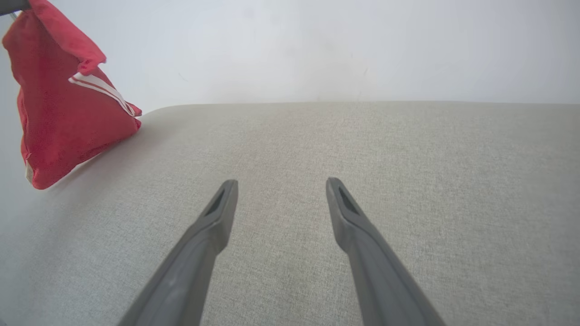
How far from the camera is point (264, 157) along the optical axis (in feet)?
1.040

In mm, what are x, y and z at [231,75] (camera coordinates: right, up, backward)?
(-182, 315, -668)

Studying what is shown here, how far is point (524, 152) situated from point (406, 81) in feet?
1.112

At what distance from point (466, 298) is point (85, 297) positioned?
1.176 feet

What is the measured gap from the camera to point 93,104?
1.228ft

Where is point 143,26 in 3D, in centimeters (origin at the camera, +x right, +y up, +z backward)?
(-45.5, 47.0, -65.8)

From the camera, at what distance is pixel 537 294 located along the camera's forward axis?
0.148 m

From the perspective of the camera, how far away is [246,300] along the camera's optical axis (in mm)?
191

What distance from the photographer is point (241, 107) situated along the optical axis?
486mm

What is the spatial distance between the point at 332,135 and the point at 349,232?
10.25 inches

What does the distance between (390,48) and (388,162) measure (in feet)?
1.170

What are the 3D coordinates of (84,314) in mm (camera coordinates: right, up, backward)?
(-211, -136, -213)

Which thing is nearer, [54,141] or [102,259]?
[102,259]

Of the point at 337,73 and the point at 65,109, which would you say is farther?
the point at 337,73

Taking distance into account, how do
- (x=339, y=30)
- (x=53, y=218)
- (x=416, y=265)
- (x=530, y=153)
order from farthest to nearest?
(x=339, y=30)
(x=53, y=218)
(x=530, y=153)
(x=416, y=265)

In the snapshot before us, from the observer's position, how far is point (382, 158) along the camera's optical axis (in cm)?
27.0

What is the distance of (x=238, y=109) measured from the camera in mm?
483

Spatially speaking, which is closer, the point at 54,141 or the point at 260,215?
the point at 260,215

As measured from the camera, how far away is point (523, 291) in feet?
0.496

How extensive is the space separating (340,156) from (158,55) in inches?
29.71

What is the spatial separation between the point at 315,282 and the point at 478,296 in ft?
0.393

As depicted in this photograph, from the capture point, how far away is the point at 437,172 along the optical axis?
238 millimetres

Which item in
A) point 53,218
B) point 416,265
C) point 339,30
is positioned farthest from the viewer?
point 339,30
